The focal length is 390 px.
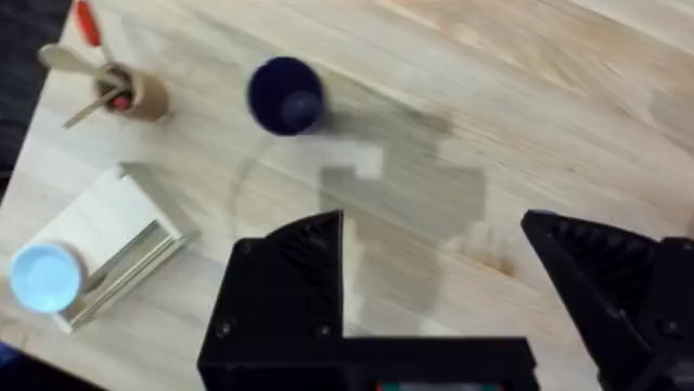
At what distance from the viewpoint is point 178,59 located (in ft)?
1.577

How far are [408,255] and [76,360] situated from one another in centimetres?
45.3

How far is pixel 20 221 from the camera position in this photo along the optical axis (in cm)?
50.6

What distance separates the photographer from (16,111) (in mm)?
1322

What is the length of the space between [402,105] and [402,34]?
0.273 feet

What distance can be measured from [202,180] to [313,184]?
0.140 meters

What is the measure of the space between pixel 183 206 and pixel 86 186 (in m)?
0.128

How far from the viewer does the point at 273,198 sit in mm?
488

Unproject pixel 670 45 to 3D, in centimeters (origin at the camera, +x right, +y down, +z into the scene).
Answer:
(37.5, -17.7, 45.3)

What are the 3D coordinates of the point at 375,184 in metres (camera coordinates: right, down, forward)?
(0.039, -0.019, 0.481)

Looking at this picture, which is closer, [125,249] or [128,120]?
[125,249]

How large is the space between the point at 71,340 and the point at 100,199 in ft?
0.699

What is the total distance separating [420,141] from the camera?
1.556 ft

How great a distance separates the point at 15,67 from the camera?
4.294 ft

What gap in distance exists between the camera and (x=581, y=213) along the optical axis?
0.471 meters

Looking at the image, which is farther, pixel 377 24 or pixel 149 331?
pixel 149 331

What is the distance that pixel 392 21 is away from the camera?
0.465 metres

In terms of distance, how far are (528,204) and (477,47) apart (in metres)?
0.196

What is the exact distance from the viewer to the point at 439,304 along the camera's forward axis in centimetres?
48.8

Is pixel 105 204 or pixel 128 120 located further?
pixel 128 120

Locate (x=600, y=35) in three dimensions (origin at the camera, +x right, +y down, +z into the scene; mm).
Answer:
(296, -189, 456)
